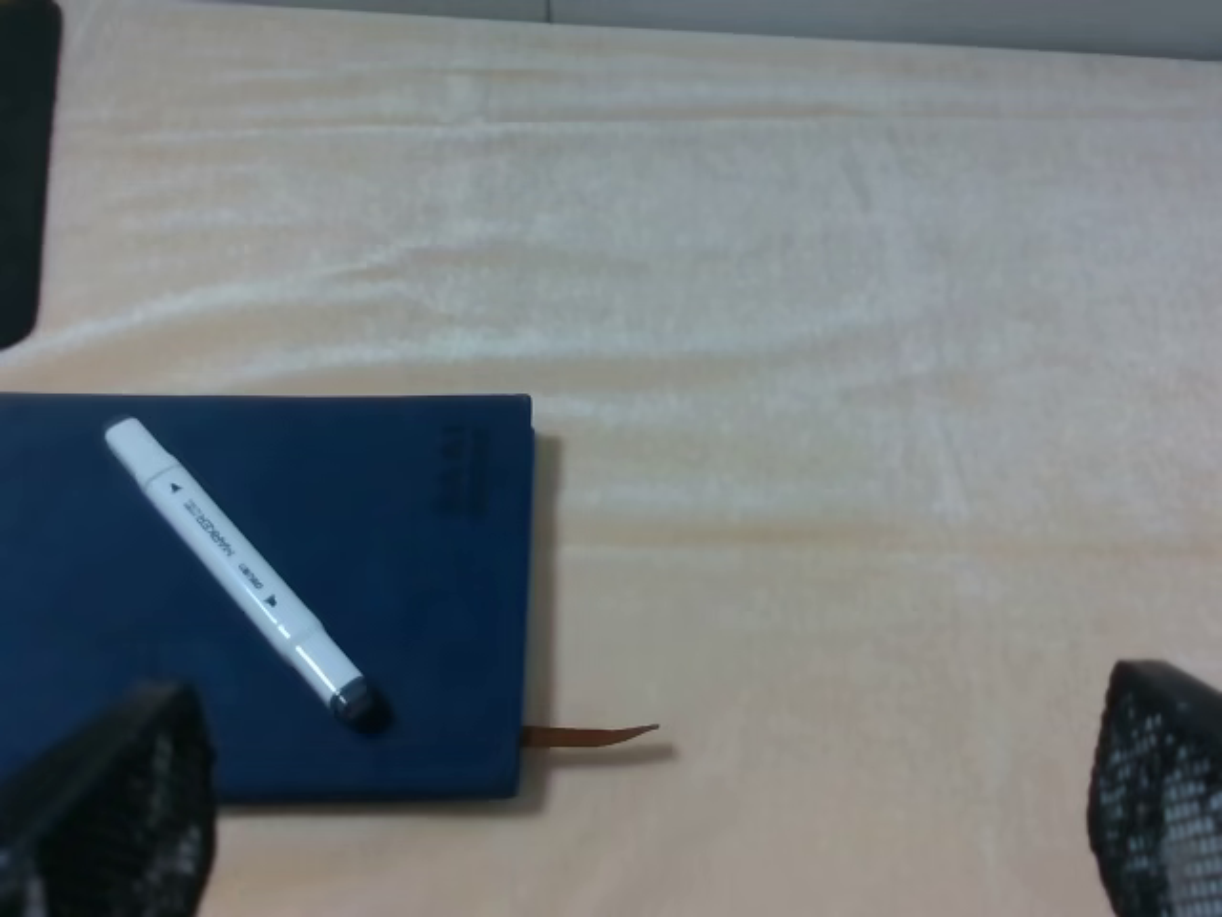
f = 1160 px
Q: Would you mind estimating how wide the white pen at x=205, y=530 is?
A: 0.014 m
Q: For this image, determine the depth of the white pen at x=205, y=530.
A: 0.392 m
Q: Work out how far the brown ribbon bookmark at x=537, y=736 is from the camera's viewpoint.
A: 0.372 m
